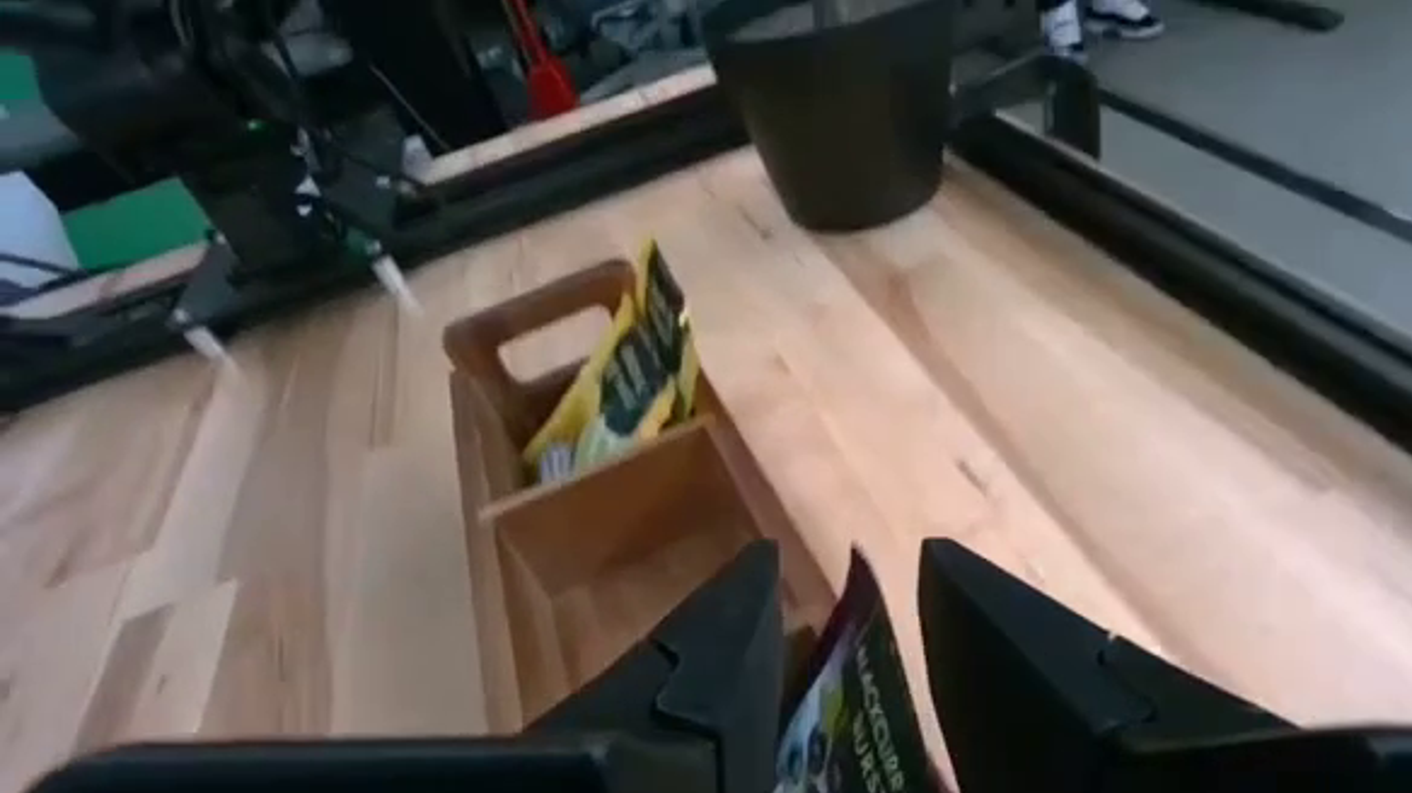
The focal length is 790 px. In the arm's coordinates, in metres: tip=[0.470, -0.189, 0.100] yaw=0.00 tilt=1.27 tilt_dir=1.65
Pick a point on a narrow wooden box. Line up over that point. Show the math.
Narrow wooden box: at (593, 545)
Spot straight below the gripper: below the image
Error right in the image ≈ -0.088 m
Error up in the image ≈ 0.088 m
Image right, in the arm's axes = (cos(yaw), sin(yaw)) = (cos(0.00), sin(0.00)) = (1.000, 0.000)
Image up, in the arm's axes = (-sin(yaw), cos(yaw)) = (0.000, 1.000)
Move = error right * image right + error up * image up = -0.088 * (1.000, 0.000) + 0.088 * (0.000, 1.000) = (-0.088, 0.088) m
Target = tip + move = (0.470, -0.189) + (-0.088, 0.088) = (0.382, -0.101) m
Length of the move = sqrt((-0.088)^2 + 0.088^2) = 0.124 m
Lined up before the move (within 0.02 m)? 0.124 >= 0.02, so no
